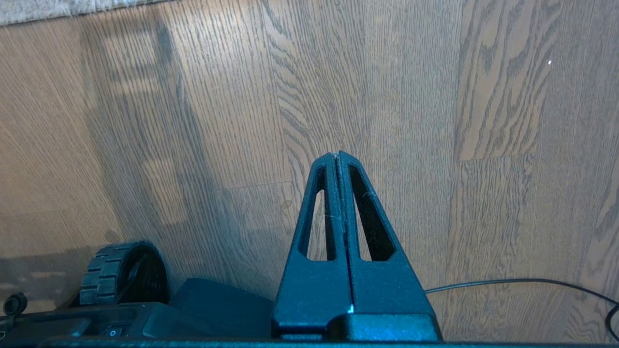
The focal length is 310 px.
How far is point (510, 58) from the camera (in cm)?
41.6
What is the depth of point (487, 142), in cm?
46.2
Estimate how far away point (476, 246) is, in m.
0.537
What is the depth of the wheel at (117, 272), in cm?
48.0
